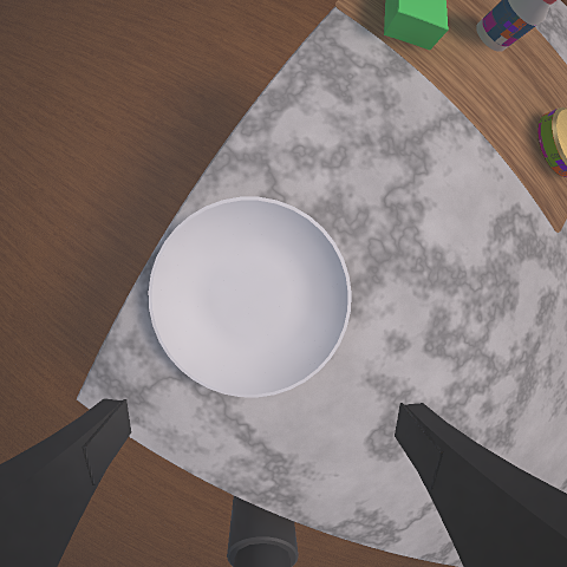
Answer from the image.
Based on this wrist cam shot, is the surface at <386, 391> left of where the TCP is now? no
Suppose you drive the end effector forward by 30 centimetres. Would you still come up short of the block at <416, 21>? no
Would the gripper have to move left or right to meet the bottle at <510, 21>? right
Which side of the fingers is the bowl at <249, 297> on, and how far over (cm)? 1.4 centimetres to the left
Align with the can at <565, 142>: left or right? right
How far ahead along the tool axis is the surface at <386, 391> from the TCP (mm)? 228 millimetres
